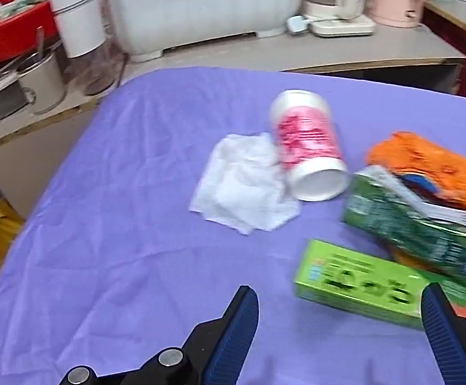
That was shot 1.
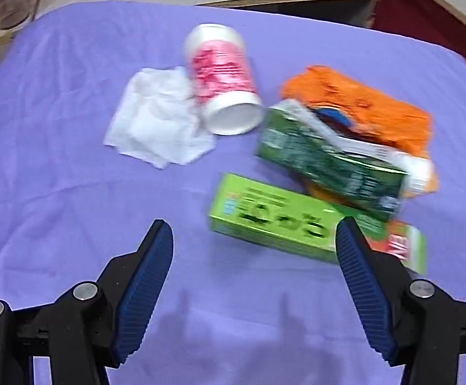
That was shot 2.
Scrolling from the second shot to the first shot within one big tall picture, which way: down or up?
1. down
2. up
2. up
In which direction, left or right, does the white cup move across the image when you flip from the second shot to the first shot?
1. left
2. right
2. right
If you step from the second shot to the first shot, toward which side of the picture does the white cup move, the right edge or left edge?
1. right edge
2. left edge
1. right edge
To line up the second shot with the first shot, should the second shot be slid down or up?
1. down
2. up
1. down
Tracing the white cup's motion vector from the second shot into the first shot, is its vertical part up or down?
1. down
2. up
1. down
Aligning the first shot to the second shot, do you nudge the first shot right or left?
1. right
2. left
2. left
